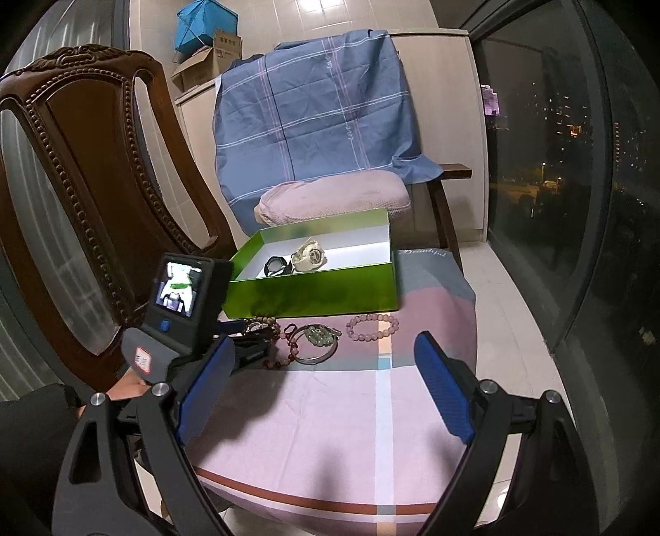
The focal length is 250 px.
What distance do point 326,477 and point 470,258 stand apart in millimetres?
1190

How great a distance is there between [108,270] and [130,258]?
0.149ft

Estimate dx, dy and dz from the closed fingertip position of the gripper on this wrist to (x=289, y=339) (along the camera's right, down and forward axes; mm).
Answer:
(-49, 57, 191)

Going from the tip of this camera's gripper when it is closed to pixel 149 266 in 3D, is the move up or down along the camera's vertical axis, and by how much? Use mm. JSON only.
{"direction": "up", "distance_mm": 39}

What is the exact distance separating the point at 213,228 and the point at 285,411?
15.16 inches

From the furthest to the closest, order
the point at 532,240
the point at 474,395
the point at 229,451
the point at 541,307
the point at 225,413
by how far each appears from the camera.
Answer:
the point at 532,240 → the point at 541,307 → the point at 225,413 → the point at 229,451 → the point at 474,395

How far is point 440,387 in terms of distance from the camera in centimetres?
8.6

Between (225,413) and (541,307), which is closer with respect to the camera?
(225,413)

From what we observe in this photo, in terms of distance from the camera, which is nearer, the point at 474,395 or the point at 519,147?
the point at 474,395

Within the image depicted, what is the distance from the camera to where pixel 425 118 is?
920 millimetres

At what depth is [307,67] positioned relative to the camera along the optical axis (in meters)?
0.86

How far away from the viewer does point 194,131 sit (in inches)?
45.71

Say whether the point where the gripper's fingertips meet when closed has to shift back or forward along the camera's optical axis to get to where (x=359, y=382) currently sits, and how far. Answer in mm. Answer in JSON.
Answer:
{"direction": "forward", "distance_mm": 113}

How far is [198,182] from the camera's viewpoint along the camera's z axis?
44.0cm

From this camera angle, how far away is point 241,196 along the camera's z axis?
3.431ft

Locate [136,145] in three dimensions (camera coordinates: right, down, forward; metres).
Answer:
(-0.326, -0.211, 0.306)

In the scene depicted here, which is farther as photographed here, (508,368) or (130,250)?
(508,368)

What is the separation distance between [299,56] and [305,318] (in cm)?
113.2

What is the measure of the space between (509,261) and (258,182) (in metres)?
1.19

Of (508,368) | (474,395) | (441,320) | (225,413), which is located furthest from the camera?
(508,368)

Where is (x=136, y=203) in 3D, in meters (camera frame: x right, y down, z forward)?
(-0.304, -0.104, 0.312)

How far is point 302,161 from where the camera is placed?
1.07 meters

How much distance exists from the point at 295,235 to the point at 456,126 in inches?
37.38

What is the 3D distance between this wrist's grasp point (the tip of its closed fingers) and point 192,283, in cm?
13.2

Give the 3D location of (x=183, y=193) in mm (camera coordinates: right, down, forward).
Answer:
(-795, -415, 1207)

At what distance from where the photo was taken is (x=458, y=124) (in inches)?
35.35

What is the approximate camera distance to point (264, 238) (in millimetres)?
532
